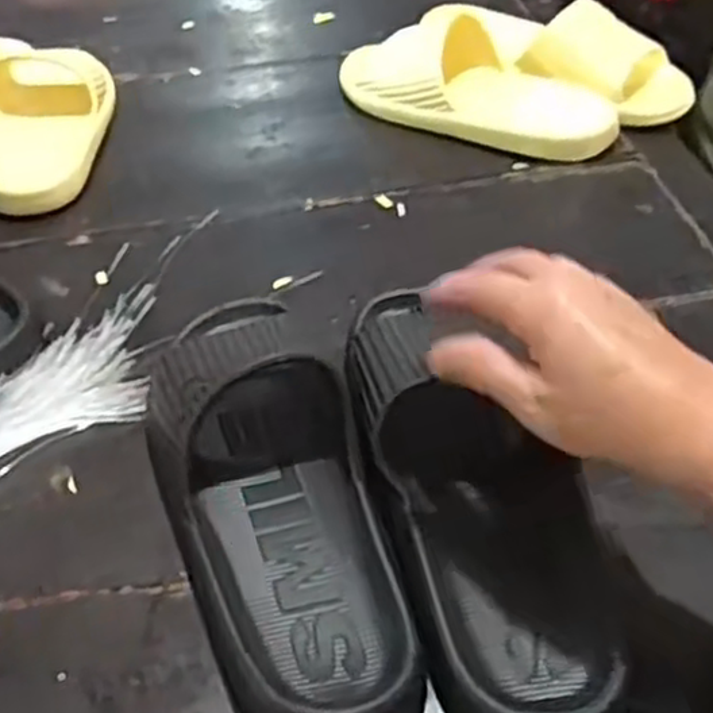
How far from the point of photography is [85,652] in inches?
16.53

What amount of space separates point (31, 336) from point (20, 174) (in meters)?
0.193

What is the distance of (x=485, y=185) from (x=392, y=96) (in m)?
0.129

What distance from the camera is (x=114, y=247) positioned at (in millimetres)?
654

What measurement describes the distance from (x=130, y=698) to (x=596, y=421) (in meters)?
0.234

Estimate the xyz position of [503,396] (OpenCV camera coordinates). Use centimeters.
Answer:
(5.9, 1.6, 38.1)

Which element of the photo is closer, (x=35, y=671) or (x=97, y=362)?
(x=35, y=671)

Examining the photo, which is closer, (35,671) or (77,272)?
(35,671)

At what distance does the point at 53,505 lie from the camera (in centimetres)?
48.0

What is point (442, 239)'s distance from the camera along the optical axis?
651 mm

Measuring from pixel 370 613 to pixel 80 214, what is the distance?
0.415 meters

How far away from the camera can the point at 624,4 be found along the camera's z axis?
57.07 inches

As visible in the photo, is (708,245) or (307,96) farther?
(307,96)

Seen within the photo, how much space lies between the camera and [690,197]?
725mm

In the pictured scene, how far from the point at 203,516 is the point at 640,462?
0.209 m

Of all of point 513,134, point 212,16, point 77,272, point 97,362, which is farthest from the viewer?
point 212,16

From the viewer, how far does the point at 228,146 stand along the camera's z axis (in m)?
0.762

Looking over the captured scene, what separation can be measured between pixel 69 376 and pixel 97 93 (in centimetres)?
32.6

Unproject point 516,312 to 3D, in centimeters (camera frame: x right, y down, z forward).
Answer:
(6.4, -1.8, 37.7)

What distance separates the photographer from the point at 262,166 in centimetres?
73.6

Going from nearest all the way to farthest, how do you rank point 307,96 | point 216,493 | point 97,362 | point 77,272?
point 216,493 → point 97,362 → point 77,272 → point 307,96

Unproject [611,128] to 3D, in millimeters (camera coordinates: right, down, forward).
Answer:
(193, -174, 710)

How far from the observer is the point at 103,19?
3.220 feet
